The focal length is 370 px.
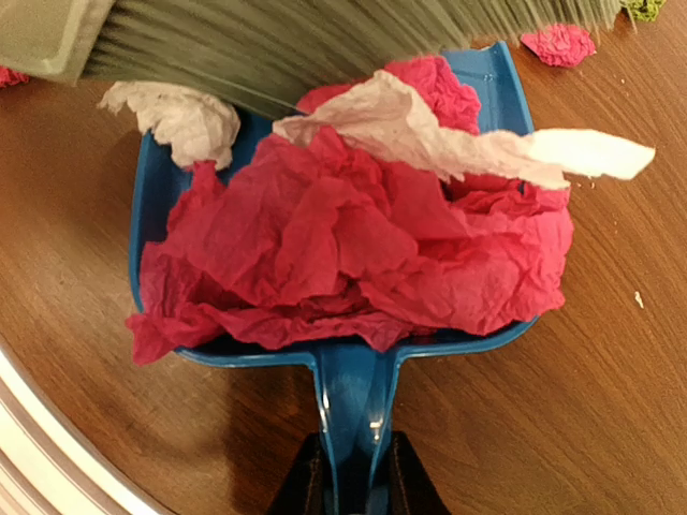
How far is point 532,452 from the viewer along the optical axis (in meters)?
0.11

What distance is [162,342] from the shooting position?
0.234 feet

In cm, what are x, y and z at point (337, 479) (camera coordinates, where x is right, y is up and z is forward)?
(-0.3, -5.3, 7.6)

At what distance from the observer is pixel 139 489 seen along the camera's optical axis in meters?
0.09

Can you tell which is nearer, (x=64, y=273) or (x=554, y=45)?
(x=64, y=273)

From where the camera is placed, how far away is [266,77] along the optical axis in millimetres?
80

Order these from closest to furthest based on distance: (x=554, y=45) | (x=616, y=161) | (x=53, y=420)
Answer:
(x=616, y=161), (x=53, y=420), (x=554, y=45)

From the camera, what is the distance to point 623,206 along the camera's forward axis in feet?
0.42

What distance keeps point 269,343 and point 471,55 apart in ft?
0.40

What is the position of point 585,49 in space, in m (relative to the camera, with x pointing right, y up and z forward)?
(0.105, 0.091, 0.119)

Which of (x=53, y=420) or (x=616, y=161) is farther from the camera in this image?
(x=53, y=420)

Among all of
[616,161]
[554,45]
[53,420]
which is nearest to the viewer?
[616,161]

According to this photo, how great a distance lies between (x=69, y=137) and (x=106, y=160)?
0.02 meters

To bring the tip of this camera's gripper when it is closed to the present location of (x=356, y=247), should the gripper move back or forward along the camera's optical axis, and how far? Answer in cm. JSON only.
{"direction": "back", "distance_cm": 2.2}

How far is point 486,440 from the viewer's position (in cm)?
11.2

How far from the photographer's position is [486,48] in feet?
0.39

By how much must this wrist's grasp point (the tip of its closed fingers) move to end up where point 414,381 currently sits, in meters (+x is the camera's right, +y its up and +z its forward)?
(0.019, 0.014, 0.018)

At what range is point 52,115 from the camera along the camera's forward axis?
10.0cm

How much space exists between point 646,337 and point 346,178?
0.16 metres

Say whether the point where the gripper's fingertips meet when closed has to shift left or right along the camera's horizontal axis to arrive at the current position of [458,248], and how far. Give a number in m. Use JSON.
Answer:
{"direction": "right", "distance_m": 0.021}

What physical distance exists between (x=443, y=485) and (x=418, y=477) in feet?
0.20

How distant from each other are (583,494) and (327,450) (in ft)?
0.44

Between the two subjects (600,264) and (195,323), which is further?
(600,264)

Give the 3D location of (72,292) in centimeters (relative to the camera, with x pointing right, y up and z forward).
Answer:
(-9.3, -1.2, 9.7)

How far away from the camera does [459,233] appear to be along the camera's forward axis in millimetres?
71

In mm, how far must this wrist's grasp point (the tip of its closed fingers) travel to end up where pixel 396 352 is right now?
36

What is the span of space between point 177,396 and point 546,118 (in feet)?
0.56
